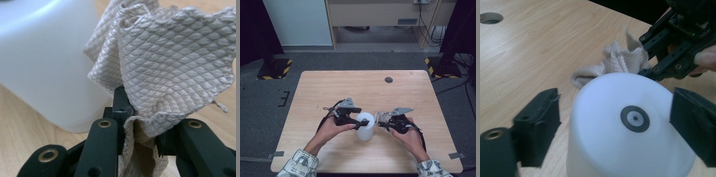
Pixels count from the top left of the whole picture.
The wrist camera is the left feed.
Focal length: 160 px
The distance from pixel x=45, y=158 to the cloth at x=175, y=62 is 58 mm.
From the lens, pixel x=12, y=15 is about 74 mm away.
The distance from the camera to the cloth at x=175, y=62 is 59 mm.
